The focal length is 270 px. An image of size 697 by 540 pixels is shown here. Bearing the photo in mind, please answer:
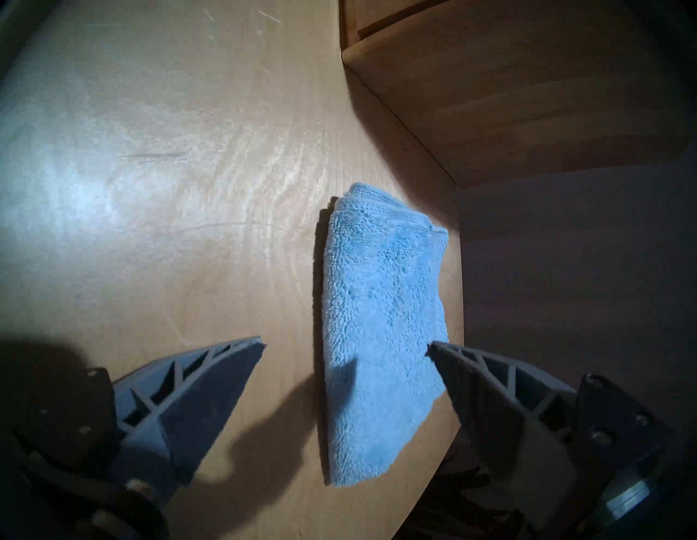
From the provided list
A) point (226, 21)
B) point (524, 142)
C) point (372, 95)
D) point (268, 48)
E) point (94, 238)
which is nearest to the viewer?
point (94, 238)

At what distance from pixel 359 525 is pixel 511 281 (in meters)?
0.919

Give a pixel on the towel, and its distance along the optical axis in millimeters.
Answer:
(381,321), 185 millimeters

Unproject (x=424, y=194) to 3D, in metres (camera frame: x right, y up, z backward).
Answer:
(0.099, 0.091, -0.322)

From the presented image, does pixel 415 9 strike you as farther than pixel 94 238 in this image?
Yes

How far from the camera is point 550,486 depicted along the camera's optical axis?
45 mm

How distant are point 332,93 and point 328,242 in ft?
0.371

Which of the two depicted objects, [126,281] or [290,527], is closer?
[126,281]

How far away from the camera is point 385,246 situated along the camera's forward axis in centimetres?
18.9

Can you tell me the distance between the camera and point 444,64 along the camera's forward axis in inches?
7.56

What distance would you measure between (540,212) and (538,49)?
2.803 ft

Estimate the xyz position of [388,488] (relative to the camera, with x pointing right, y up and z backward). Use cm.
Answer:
(4.1, -20.6, -22.0)

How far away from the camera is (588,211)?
746 millimetres

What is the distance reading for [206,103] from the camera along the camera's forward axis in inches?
4.14

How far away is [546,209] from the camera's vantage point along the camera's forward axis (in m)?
0.825

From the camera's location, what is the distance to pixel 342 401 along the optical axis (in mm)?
151

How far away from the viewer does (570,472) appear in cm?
4.1

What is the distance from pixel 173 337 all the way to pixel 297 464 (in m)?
0.102
